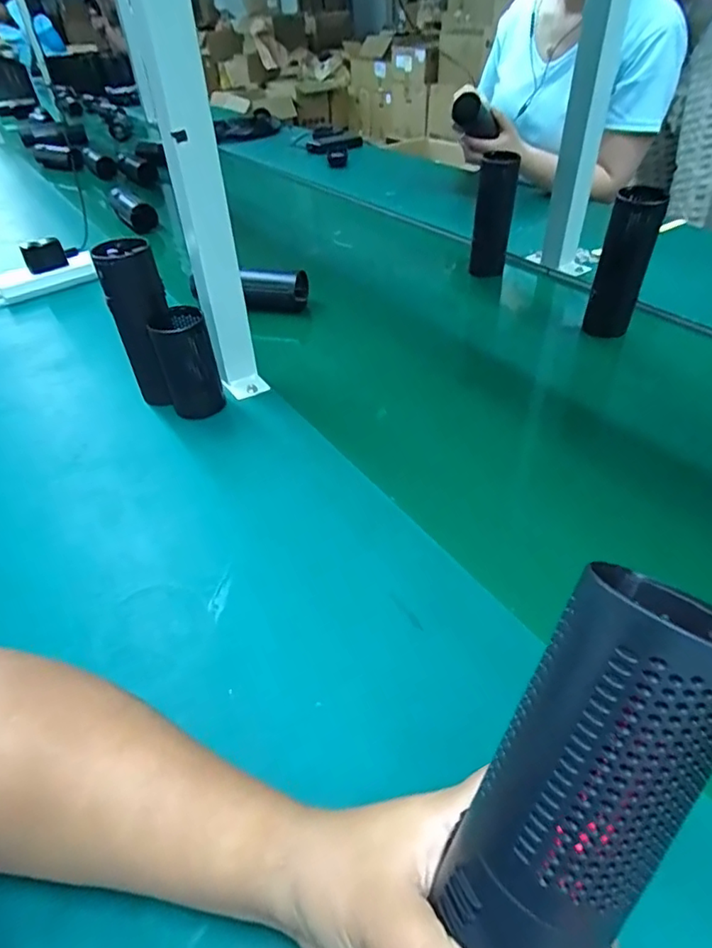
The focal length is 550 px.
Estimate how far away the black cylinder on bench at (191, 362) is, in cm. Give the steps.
Edge pixels: (170, 307), (205, 418)
Actual size ≈ 11.9 cm
Apparent size = √((205 - 170)² + (418 - 307)²) = 116 px
Distance from the camera = focal length · actual size / apparent size = 550 · 11.9 / 116 = 56.4 cm
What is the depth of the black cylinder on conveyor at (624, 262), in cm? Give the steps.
Edge pixels: (646, 186), (602, 338)
Actual size ≈ 18.7 cm
Apparent size = √((646 - 602)² + (338 - 186)²) = 158 px
Distance from the camera = focal length · actual size / apparent size = 550 · 18.7 / 158 = 65.1 cm
